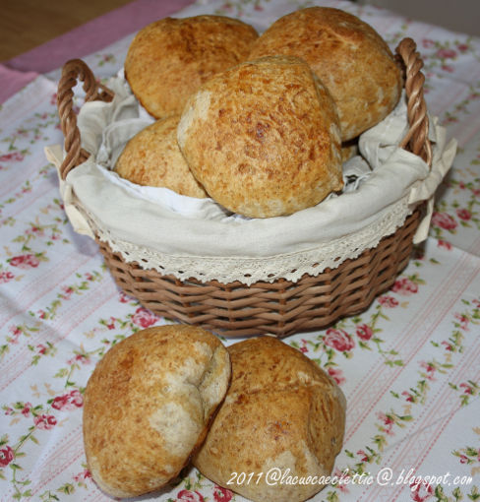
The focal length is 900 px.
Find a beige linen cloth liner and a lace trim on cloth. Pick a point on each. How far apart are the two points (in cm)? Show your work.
Beige linen cloth liner: pixel (240, 237), depth: about 58.4 cm
Lace trim on cloth: pixel (258, 265), depth: about 59.8 cm
Gap across the image: about 2.2 cm
Depth gap = 59.8 - 58.4 = 1.4 cm
Straight-line distance = sqrt(gap across the image^2 + depth gap^2) = sqrt(2.2^2 + 1.4^2) = 2.6 cm
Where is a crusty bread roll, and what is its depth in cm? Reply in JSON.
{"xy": [150, 406], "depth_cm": 54.8}
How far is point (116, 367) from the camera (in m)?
0.58
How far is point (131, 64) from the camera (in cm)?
72.3
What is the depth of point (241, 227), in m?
0.59
